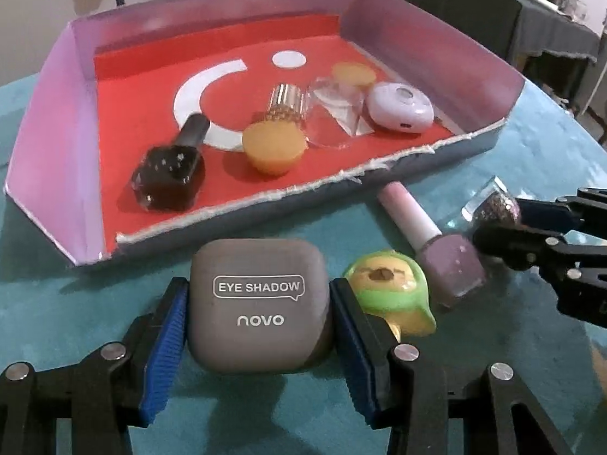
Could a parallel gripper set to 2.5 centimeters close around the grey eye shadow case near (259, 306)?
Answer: No
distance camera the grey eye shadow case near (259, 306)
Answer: 10.2 centimeters
